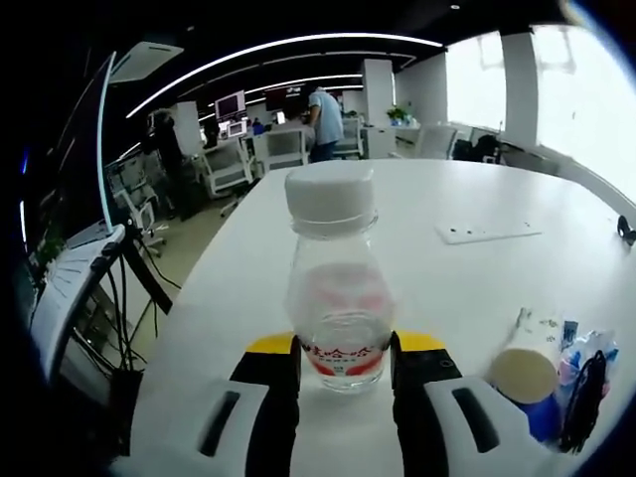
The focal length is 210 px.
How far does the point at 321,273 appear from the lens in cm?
7.6

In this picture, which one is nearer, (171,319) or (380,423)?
(380,423)

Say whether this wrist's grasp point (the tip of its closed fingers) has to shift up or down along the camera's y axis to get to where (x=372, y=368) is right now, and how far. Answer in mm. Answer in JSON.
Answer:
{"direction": "down", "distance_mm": 22}

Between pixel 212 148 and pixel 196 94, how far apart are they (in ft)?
12.046

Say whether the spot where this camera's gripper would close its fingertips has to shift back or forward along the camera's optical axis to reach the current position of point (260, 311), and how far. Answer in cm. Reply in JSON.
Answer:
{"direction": "forward", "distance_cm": 11.3}

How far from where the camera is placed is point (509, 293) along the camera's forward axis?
21.2 centimetres

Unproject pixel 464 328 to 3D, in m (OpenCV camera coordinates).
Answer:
(0.140, 0.093, 0.190)

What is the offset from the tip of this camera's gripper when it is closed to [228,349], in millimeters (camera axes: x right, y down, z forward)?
(-122, 67, 68)

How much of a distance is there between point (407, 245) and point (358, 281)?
0.266 metres

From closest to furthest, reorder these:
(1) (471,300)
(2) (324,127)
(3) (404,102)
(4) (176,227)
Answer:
(1) (471,300)
(2) (324,127)
(4) (176,227)
(3) (404,102)

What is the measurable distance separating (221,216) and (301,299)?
2.774m

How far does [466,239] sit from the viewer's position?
0.320 m

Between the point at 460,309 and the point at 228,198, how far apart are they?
3.300 meters

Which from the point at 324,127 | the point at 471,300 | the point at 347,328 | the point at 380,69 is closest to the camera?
the point at 347,328

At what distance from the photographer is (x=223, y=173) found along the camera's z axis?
206.1cm

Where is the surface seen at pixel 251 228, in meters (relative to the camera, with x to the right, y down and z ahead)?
(-0.181, -0.035, 0.415)

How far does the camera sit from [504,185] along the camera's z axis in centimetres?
55.0

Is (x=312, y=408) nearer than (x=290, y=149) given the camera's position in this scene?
Yes

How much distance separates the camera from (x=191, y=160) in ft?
7.427

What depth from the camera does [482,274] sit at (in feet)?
0.820

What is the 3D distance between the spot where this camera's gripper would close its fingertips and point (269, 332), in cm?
12.5

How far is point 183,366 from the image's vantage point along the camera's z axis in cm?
16.5

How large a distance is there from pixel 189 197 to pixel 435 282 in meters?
3.281

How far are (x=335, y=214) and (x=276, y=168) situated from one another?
2366 millimetres

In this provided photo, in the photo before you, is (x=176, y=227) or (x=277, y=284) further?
(x=176, y=227)

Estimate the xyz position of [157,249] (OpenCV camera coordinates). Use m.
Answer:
(-2.303, 0.065, 1.941)

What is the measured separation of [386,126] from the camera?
2.590 m
